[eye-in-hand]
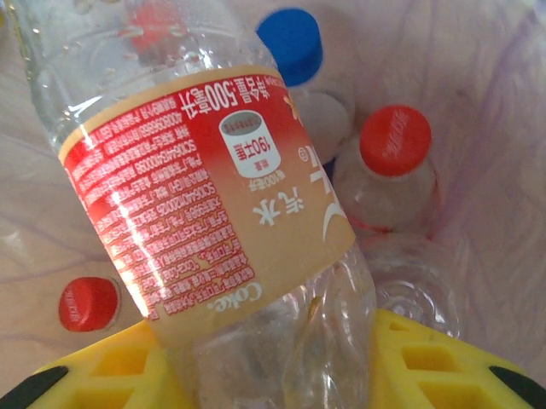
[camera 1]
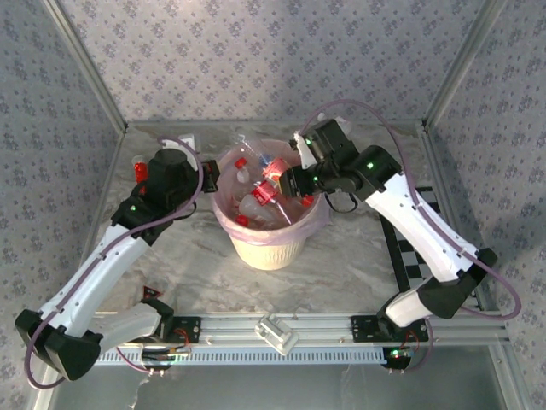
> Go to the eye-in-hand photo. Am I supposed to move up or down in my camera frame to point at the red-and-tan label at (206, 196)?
up
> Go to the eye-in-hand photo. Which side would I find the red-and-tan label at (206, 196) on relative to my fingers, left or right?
left
